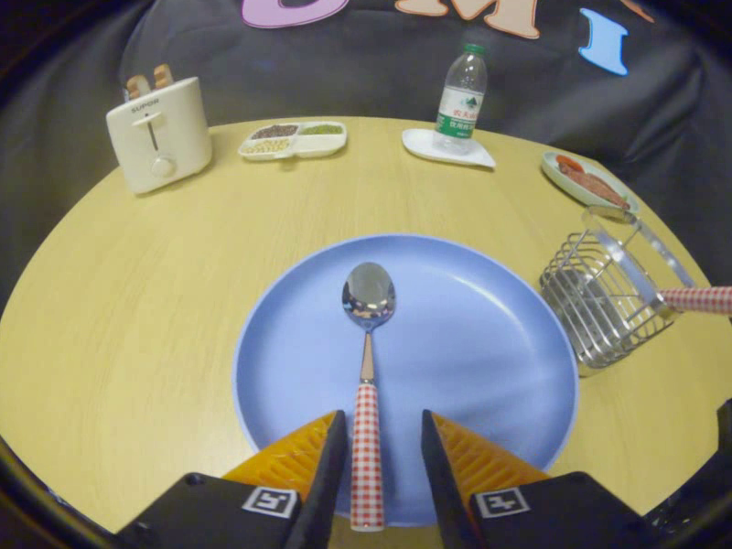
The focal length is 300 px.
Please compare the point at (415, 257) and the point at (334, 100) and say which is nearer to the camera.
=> The point at (415, 257)
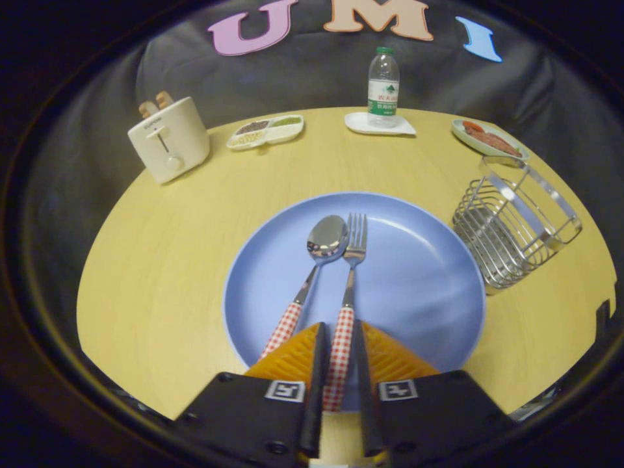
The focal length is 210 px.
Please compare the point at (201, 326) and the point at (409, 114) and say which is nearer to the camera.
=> The point at (201, 326)
